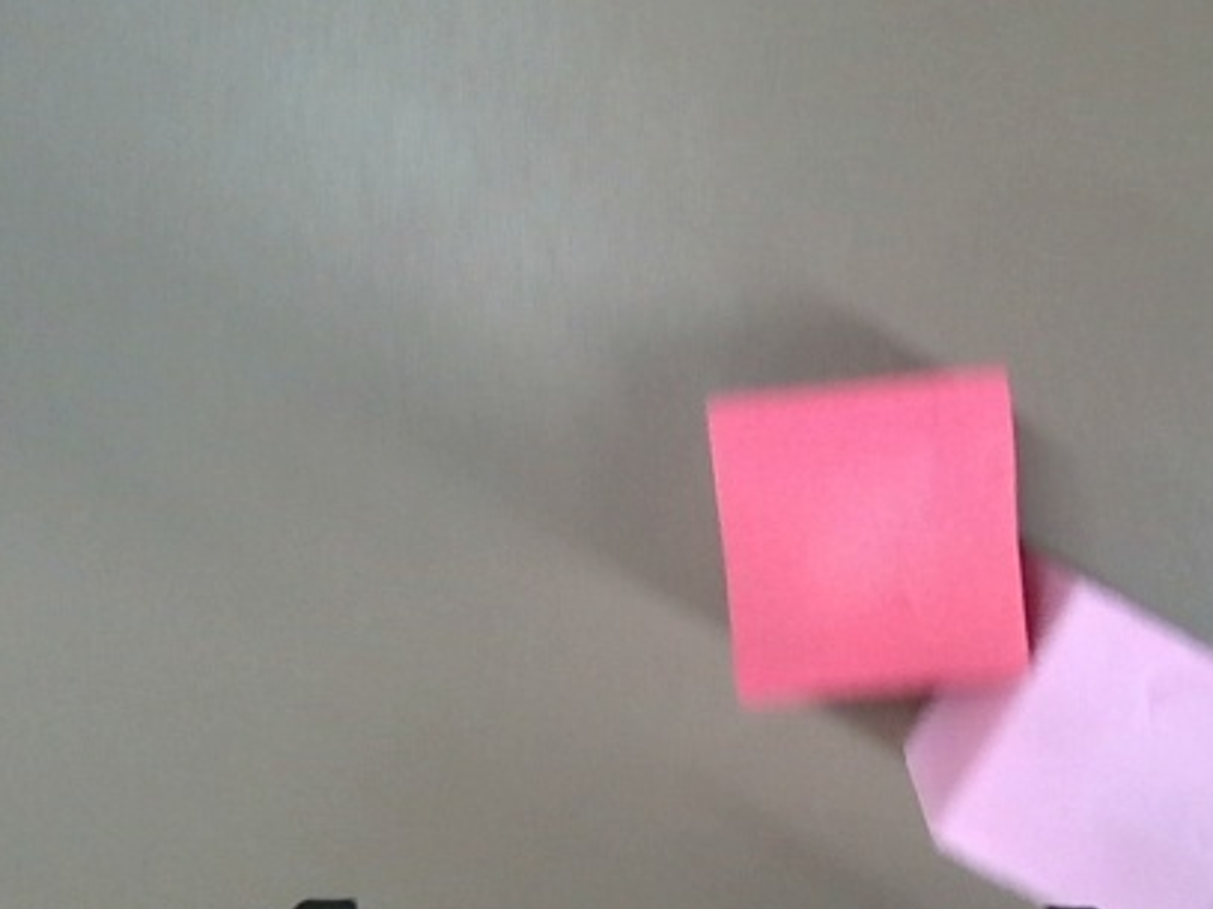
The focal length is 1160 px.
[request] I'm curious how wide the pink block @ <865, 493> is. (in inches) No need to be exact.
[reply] Around 2 in, I'd say.
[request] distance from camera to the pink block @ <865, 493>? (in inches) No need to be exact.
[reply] The depth is 9 in.
